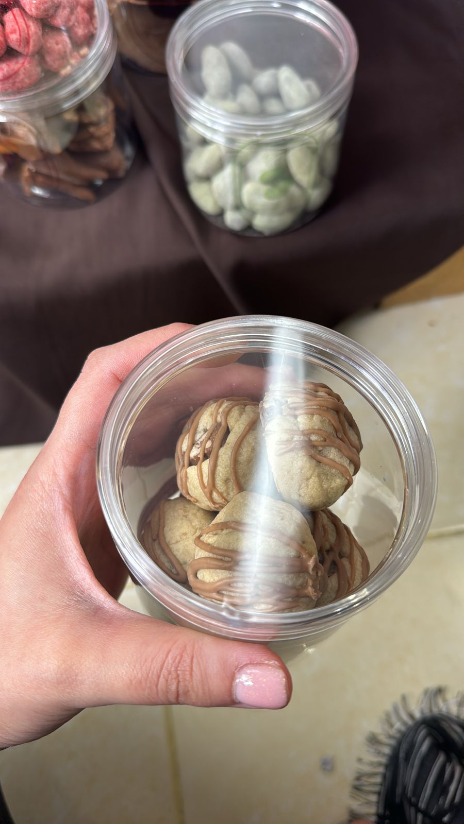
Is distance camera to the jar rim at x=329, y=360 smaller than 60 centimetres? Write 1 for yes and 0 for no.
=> 1
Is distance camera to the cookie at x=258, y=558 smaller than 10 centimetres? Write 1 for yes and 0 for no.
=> 0
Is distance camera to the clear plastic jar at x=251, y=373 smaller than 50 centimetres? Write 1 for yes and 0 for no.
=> 1
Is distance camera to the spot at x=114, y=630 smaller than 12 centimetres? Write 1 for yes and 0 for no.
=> 0
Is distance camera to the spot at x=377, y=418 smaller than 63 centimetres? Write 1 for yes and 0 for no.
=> 1
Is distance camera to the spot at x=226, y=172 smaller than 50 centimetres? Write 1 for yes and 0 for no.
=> 1
